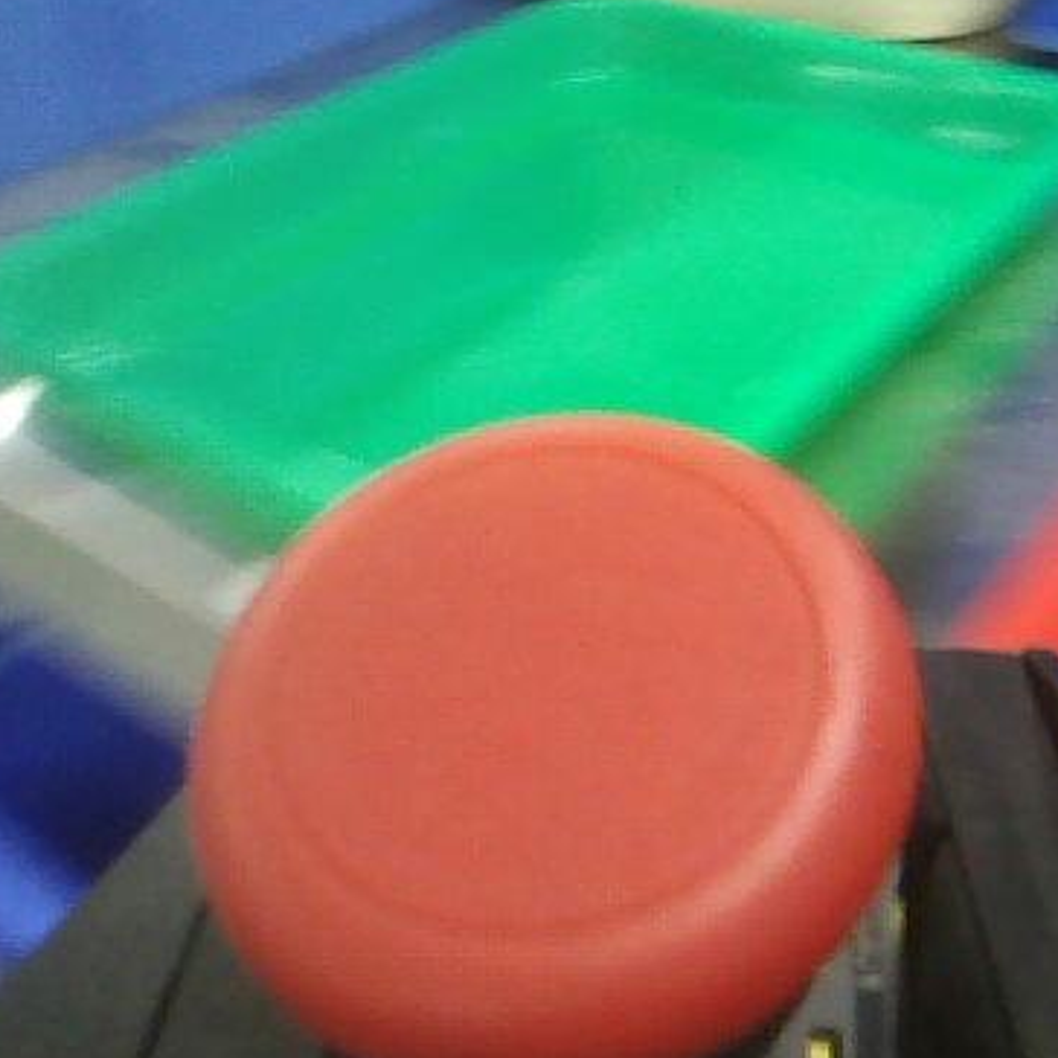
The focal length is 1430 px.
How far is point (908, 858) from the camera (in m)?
0.094
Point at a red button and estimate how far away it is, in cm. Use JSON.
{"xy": [559, 751], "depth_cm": 7.3}
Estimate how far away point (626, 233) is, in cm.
49.3
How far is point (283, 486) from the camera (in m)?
0.341
